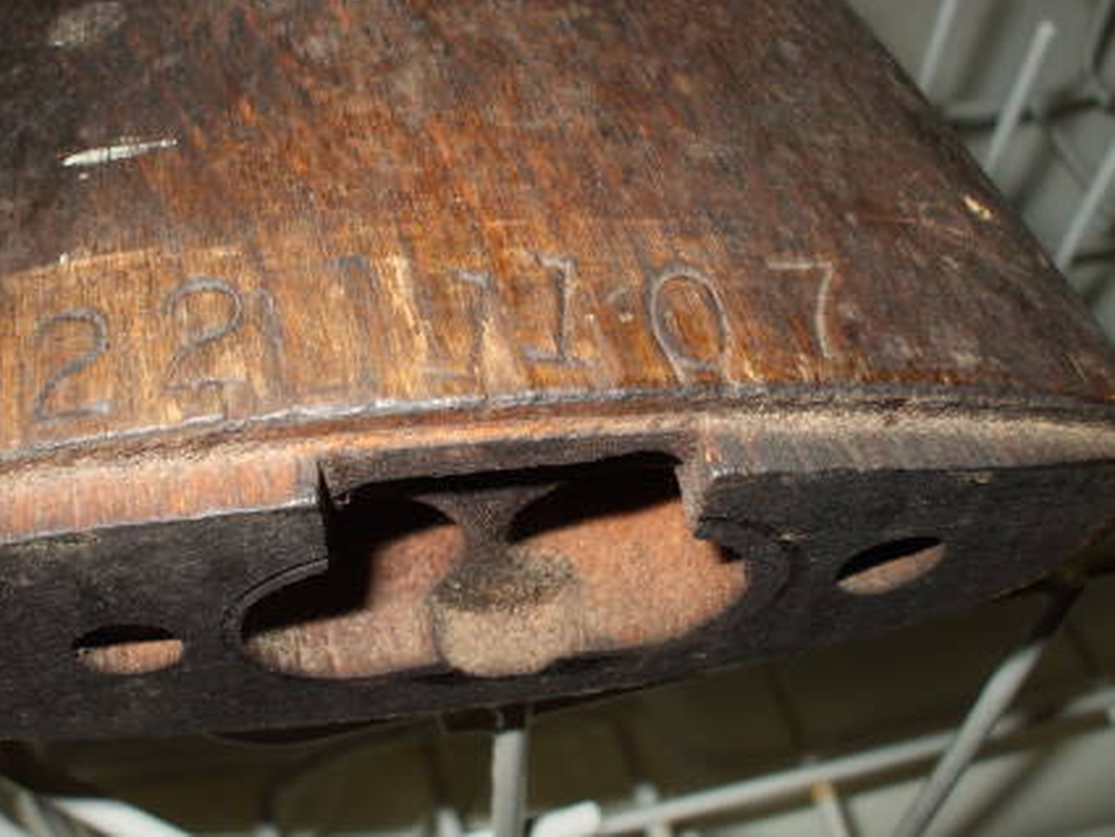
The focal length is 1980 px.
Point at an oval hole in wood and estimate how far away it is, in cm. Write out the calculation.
Position in the image: (428, 547)
Opposite edges: (245, 615), (728, 552)
Apparent size = sqrt((728 - 245)**2 + (615 - 552)**2) = 487 px
Actual size ~ 5.1 cm
Distance from the camera = focal length * actual size / apparent size = 1980 * 5.1 / 487 = 20.7 cm
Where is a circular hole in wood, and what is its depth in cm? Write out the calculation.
Position in the image: (129, 649)
Opposite edges: (74, 649), (184, 649)
Apparent size = 184 - 74 = 110 px
Actual size ~ 1.0 cm
Distance from the camera = focal length * actual size / apparent size = 1980 * 1.0 / 110 = 18.0 cm
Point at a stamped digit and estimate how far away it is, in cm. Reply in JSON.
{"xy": [203, 331], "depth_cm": 16.2}
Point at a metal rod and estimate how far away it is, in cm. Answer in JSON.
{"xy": [948, 14], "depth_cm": 28.5}
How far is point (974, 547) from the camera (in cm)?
18.6
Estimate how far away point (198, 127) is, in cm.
17.3
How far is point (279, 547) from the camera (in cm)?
16.7
